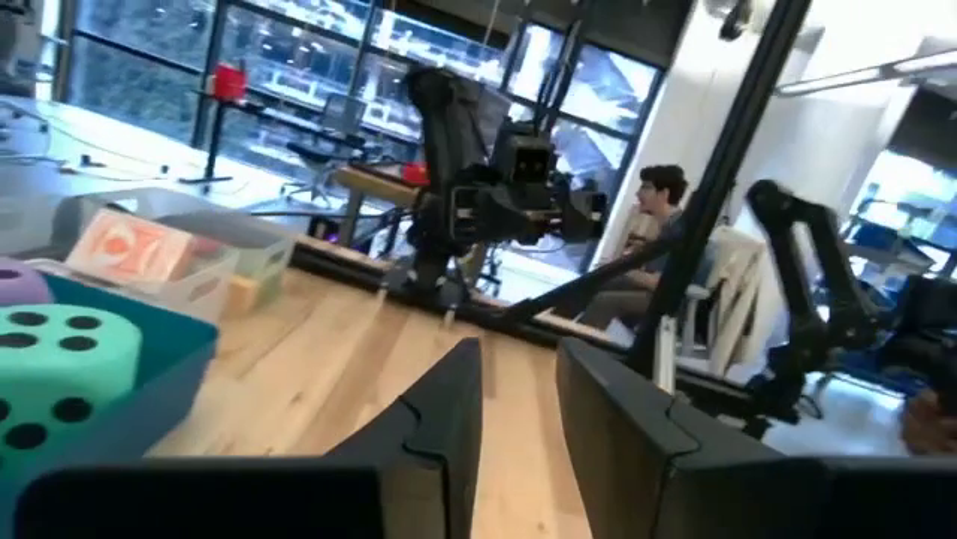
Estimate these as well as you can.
Seen from the wrist camera, the cyan die at x=62, y=373 is offset from the fingertips by 0.23 m left.
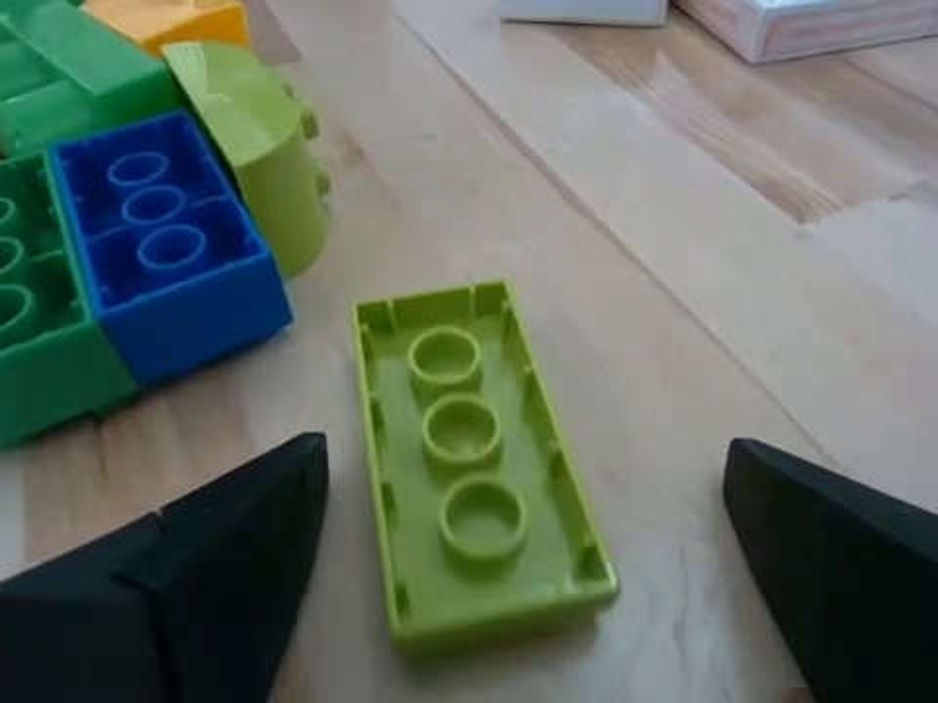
Seen from the wrist camera, the lime flat brick at x=477, y=463 is offset from the fingertips by 0.01 m left.
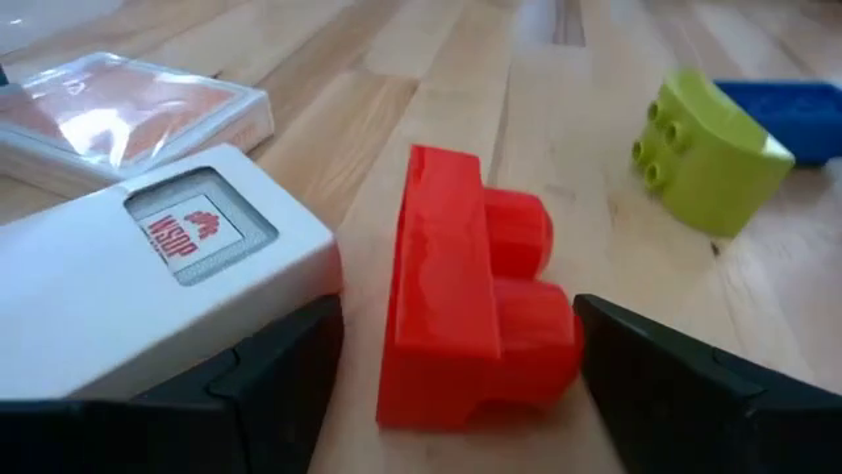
Seen from the wrist camera, the white card pack at x=157, y=290 is offset from the fingertips by 0.07 m left.
